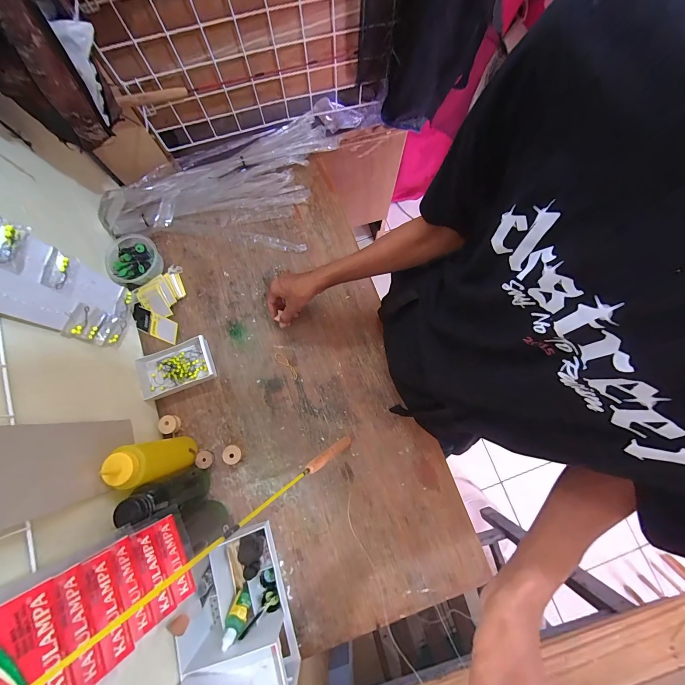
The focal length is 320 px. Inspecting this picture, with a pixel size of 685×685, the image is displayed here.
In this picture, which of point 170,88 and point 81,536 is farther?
point 170,88

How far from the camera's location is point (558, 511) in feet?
1.124

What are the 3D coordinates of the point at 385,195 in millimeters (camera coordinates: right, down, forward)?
(155, -533, 1154)

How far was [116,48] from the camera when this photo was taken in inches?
20.84

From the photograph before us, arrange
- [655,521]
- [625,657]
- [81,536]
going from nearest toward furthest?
[655,521] < [81,536] < [625,657]

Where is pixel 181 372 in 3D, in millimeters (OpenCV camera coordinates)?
(-321, 60, 636)

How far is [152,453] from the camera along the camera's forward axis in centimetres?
49.9

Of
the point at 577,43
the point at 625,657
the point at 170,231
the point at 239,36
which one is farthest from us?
the point at 170,231

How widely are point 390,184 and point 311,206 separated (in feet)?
1.754

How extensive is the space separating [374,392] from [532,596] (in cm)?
38.9

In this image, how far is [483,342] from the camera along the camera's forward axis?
0.339m

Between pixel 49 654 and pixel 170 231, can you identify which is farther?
pixel 170 231

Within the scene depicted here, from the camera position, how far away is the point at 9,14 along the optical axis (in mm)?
343

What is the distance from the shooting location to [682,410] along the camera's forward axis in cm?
19.6

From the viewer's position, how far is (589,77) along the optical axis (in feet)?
0.637

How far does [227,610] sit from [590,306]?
663 mm

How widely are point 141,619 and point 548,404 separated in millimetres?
477

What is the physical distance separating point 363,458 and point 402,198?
1.332 meters

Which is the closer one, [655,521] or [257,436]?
[655,521]

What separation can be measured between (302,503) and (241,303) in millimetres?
414

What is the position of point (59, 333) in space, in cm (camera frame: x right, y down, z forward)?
(-40.8, -1.4, 46.0)

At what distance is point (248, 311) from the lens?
66.8 cm

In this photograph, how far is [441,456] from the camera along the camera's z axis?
0.609m
